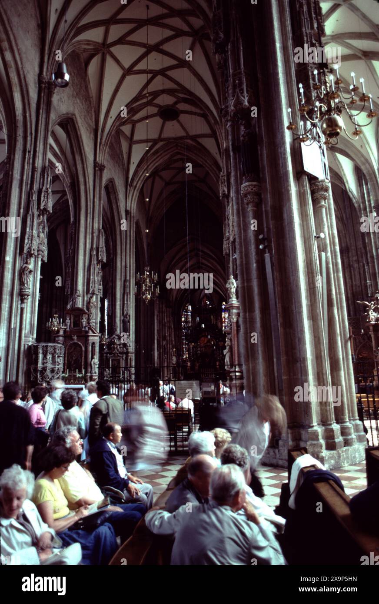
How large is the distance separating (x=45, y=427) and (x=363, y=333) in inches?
737

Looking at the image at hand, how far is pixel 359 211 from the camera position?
833 inches

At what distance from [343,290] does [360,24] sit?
539 inches

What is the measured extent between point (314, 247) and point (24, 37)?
526 inches

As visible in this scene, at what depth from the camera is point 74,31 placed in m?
15.6

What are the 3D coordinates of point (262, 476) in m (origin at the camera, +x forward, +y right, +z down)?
(5.49, 1.05, 2.54)

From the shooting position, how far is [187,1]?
15.1 m

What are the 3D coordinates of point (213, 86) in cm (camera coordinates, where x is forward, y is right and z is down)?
(1872, 119, -1064)

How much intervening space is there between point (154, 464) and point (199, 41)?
60.7ft

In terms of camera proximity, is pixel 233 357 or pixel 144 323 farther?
pixel 144 323

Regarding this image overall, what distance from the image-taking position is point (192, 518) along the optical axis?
164 centimetres

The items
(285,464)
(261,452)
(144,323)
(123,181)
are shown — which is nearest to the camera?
(261,452)

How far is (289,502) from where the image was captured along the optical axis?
271 centimetres

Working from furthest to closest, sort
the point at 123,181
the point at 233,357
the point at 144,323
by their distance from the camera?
the point at 144,323, the point at 123,181, the point at 233,357

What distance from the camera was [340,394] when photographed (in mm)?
6422

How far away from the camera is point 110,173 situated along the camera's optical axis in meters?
21.9

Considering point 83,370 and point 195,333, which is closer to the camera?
point 83,370

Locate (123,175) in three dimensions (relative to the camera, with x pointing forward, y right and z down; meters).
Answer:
(24.30, -4.22, -8.10)

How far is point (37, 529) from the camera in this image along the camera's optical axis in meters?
2.01

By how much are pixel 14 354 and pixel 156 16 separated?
15673 millimetres

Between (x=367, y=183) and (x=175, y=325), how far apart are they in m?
28.5

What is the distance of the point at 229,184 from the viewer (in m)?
15.2

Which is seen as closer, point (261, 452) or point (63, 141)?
point (261, 452)
